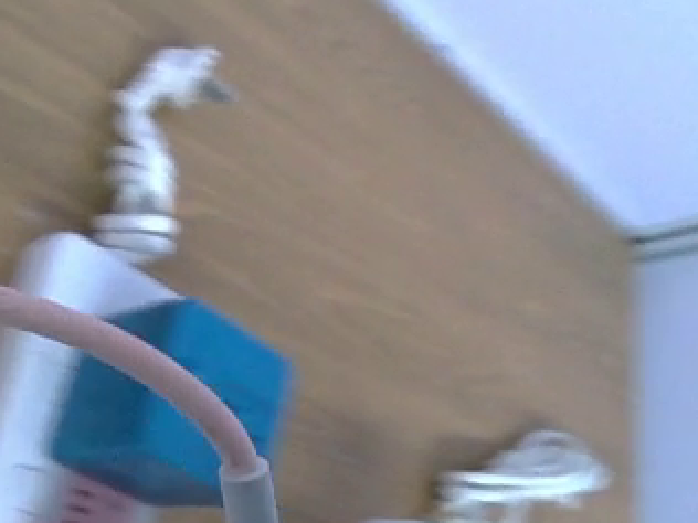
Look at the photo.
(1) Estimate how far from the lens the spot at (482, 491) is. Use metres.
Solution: It's roughly 0.538 m from the lens.
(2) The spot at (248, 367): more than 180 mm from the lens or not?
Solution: Yes.
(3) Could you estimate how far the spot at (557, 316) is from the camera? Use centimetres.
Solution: 74.0 cm from the camera.
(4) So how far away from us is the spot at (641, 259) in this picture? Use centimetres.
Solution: Close to 95.4 cm.
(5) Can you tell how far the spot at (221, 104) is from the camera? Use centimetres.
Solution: 46.3 cm, roughly.
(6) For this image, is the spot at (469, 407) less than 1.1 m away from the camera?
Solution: Yes.
